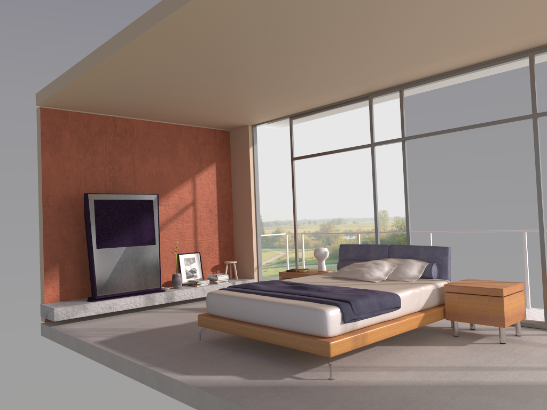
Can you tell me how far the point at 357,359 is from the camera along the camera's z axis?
14.6ft

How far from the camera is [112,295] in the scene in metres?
7.06

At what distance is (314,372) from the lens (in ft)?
13.5

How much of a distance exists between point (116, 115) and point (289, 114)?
287 cm

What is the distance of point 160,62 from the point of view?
5.30 meters

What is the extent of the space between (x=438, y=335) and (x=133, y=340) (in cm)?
347

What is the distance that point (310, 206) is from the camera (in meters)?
25.9

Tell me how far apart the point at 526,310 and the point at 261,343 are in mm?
3434

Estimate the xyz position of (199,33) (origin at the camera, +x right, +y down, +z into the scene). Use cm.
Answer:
(-71, -165, 456)

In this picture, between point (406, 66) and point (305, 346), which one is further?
point (406, 66)

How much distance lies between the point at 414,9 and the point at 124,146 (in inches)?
206

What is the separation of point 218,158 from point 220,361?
5.14 metres

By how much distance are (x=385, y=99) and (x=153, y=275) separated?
458 centimetres

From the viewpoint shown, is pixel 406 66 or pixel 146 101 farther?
pixel 146 101

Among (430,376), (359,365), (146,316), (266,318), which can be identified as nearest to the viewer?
(430,376)

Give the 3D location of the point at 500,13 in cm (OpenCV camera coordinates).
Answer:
(209, -177, 436)

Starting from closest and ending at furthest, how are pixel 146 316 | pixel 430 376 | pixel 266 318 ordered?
pixel 430 376
pixel 266 318
pixel 146 316

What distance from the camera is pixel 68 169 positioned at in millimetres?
7190

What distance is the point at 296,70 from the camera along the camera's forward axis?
577cm

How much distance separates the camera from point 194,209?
28.5 feet

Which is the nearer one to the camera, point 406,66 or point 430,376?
point 430,376

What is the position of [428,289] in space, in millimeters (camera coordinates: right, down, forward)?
(1674, 917, 5129)

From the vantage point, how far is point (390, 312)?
4.57 meters
